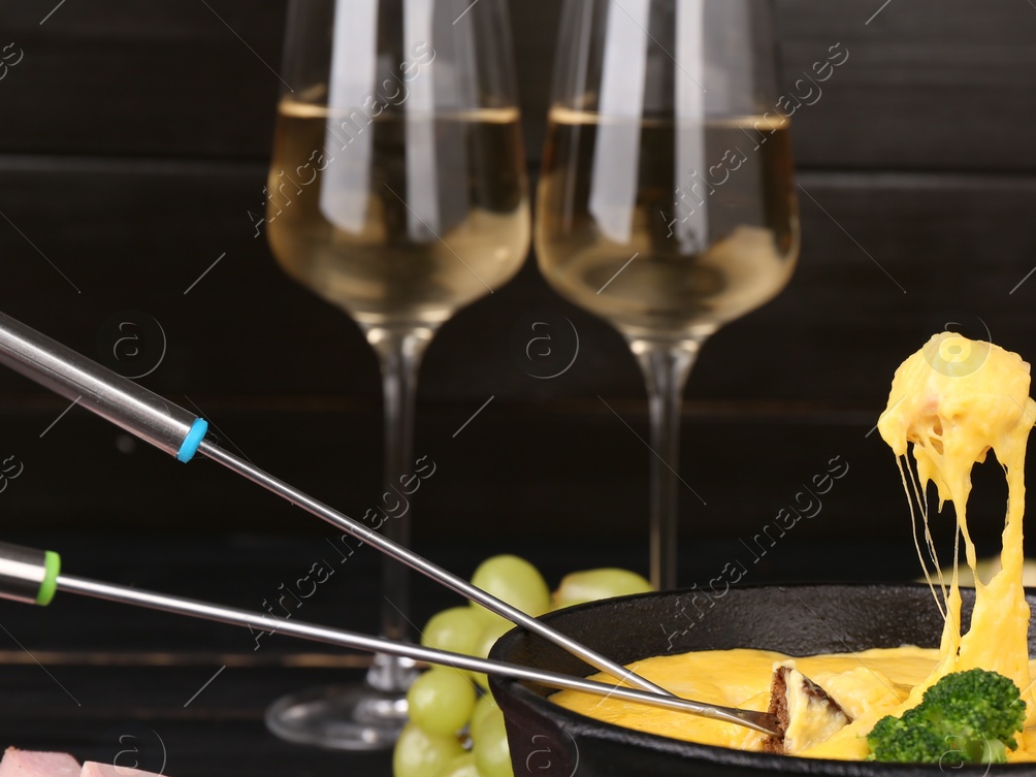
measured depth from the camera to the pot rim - 52.7 centimeters
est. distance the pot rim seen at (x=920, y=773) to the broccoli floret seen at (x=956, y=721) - 5.1 centimeters
